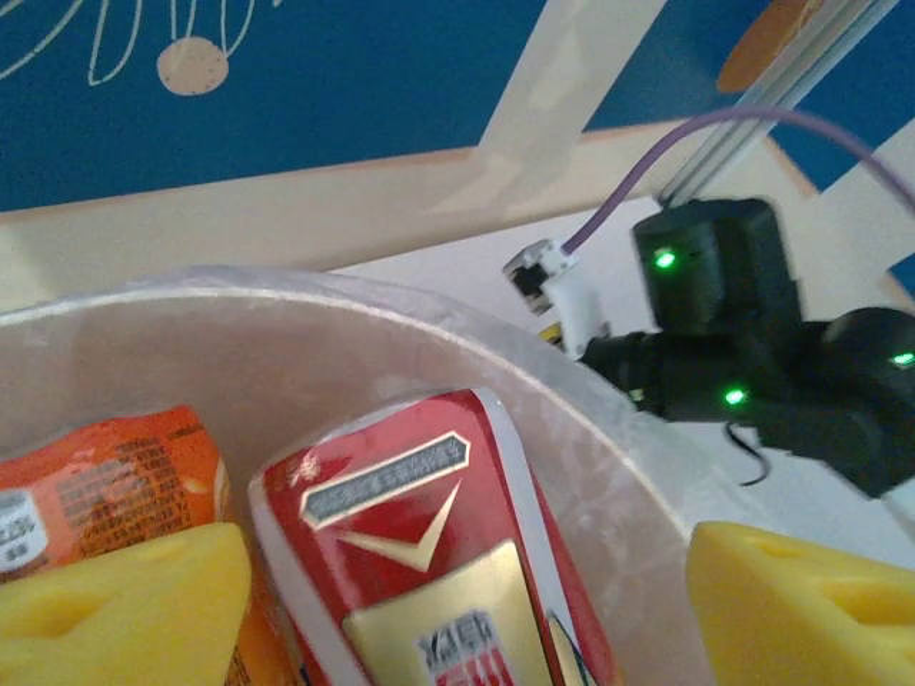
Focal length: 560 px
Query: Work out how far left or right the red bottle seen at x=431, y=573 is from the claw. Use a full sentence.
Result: Taken left-right from the claw, the red bottle seen at x=431, y=573 is located 0.7 centimetres to the left.
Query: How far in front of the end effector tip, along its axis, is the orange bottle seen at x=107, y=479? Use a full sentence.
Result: The along-axis distance from the fingertips to the orange bottle seen at x=107, y=479 works out to 2.3 centimetres.
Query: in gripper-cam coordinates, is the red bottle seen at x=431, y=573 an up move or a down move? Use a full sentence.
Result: As shown by the wrist cam, the gripper reaches the red bottle seen at x=431, y=573 in aim by moving down.
